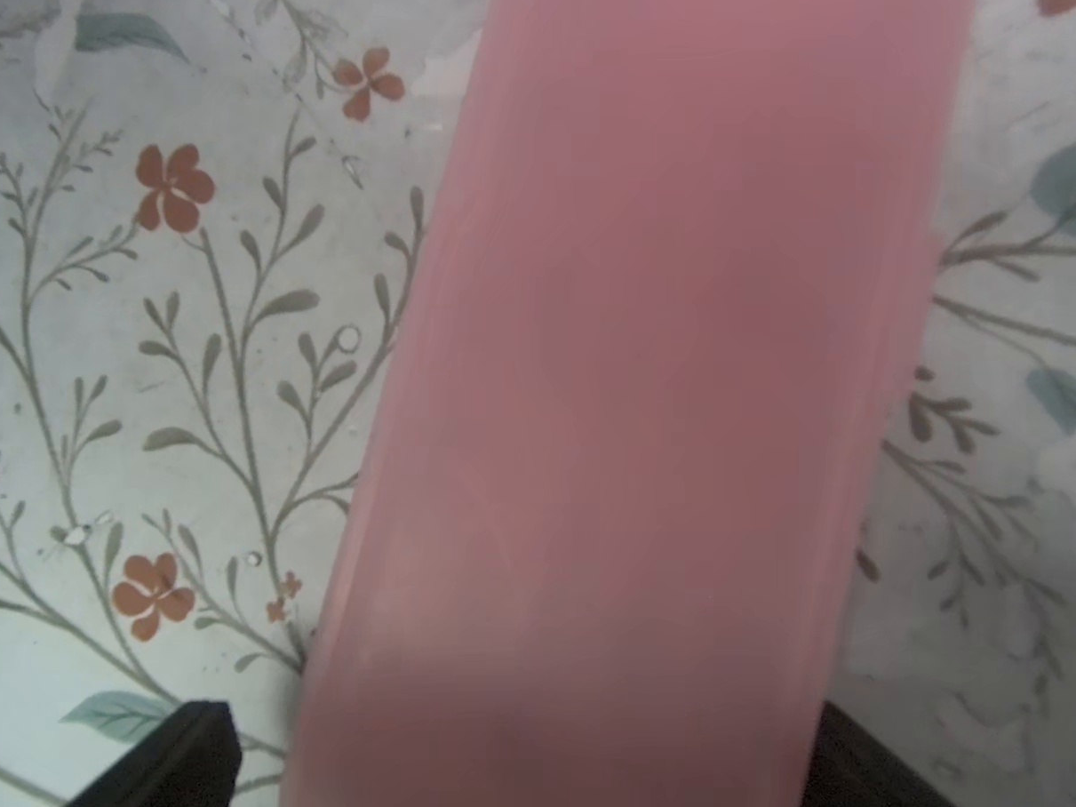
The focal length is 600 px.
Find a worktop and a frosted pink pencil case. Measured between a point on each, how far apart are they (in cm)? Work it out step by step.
Worktop: pixel (32, 341), depth ~ 13.0 cm
Frosted pink pencil case: pixel (676, 292), depth ~ 11.1 cm
Offset in the image plane ~ 13.5 cm
Depth offset = 13.0 - 11.1 = 1.9 cm
Distance = sqrt(offset in the image plane**2 + depth offset**2) = sqrt(13.5**2 + 1.9**2) = 13.6 cm
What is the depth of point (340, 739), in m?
0.110
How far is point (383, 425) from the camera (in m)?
0.117
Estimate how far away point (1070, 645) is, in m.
0.097
